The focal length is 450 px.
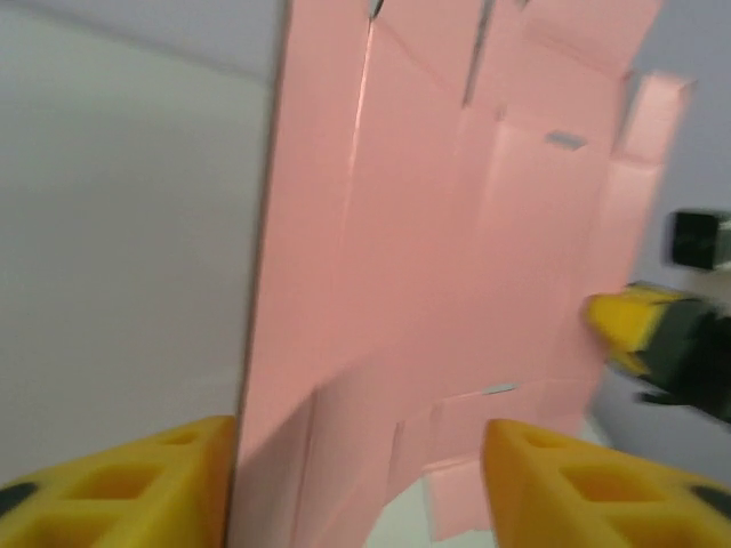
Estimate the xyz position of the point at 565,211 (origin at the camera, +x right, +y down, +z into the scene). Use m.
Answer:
(0.116, -0.035, 0.253)

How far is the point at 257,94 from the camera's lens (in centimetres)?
64.4

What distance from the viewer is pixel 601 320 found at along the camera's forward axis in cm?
28.3

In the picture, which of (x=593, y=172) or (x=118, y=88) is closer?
(x=593, y=172)

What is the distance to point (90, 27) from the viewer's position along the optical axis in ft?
1.643

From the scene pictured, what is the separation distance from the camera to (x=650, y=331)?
274 mm

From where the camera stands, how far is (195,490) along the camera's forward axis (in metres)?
0.072

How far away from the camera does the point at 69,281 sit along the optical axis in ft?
1.046

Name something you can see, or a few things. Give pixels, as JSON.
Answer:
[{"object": "sheet", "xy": [457, 228]}]

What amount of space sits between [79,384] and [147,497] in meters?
0.272

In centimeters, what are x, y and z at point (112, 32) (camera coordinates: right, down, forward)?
(-29.3, -28.4, 52.1)

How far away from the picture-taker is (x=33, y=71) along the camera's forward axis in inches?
16.24

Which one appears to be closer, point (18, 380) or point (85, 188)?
point (18, 380)

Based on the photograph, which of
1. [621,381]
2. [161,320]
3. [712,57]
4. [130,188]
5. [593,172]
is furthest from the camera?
[621,381]

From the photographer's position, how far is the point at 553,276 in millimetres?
262

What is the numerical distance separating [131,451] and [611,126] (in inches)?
10.89

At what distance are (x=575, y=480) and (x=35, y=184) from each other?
16.26 inches

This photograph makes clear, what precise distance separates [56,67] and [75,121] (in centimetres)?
7.4
